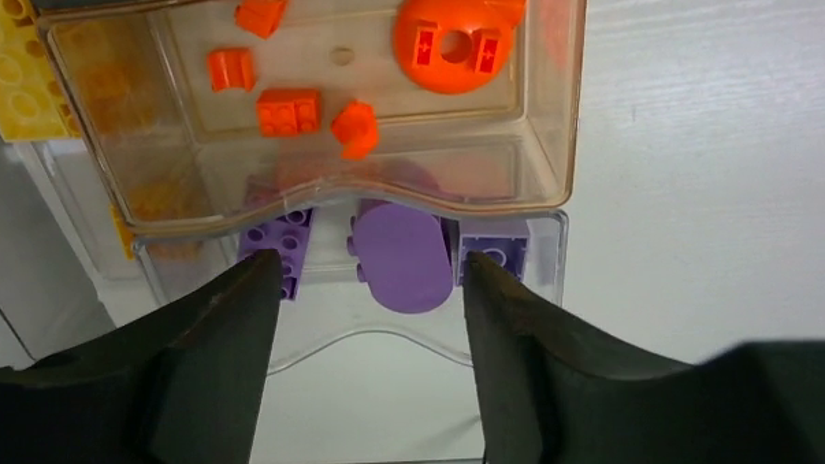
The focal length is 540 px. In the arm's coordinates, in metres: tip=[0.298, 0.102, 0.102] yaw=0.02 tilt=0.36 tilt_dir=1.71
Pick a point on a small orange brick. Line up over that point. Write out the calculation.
Small orange brick: pixel (230, 65)
Where the gripper would land: (388, 123)
Offset right in the picture ≈ -0.064 m
Offset up in the picture ≈ 0.027 m
Picture right, in the arm's axes = (cos(yaw), sin(yaw)) = (cos(0.02), sin(0.02)) = (1.000, 0.020)
Picture up, in the arm's axes = (-sin(yaw), cos(yaw)) = (-0.020, 1.000)
Move = offset right × picture right + offset up × picture up = -0.064 × (1.000, 0.020) + 0.027 × (-0.020, 1.000) = (-0.065, 0.026) m
Target = tip + move = (0.298, 0.102) + (-0.065, 0.026) = (0.233, 0.128) m
Length of the move = √((-0.065)² + 0.026²) = 0.070 m
Lined up before the move (within 0.02 m)? 0.070 ≥ 0.02, so no
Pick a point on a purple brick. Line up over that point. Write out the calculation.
Purple brick: pixel (285, 234)
Where the gripper would land: (388, 123)
Offset right in the picture ≈ -0.046 m
Offset up in the picture ≈ -0.046 m
Picture right, in the arm's axes = (cos(yaw), sin(yaw)) = (cos(0.02), sin(0.02)) = (1.000, 0.020)
Picture up, in the arm's axes = (-sin(yaw), cos(yaw)) = (-0.020, 1.000)
Move = offset right × picture right + offset up × picture up = -0.046 × (1.000, 0.020) + (-0.046) × (-0.020, 1.000) = (-0.045, -0.047) m
Target = tip + move = (0.298, 0.102) + (-0.045, -0.047) = (0.253, 0.055) m
Length of the move = √((-0.045)² + (-0.047)²) = 0.065 m
Lined up before the move (within 0.02 m)? 0.065 ≥ 0.02, so no
